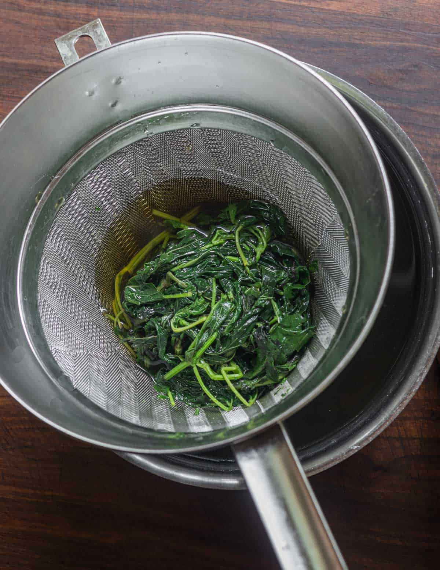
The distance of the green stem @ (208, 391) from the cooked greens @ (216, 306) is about 4.9cm.
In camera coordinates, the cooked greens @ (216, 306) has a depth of 36.2cm.
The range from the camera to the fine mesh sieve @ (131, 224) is 38.0cm.
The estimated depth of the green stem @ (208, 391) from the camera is 35.3cm.
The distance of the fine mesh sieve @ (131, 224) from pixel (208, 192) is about 5.1cm.
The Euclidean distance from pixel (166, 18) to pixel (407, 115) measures 16.5cm.
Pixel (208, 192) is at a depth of 37.8cm.
